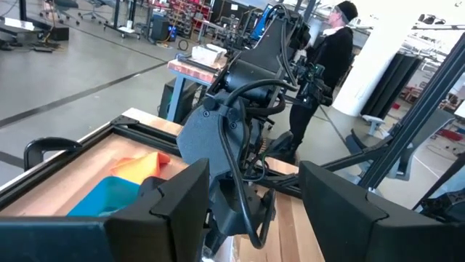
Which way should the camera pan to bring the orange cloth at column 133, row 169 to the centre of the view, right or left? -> Left.
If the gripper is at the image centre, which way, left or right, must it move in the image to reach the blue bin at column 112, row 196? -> Left.
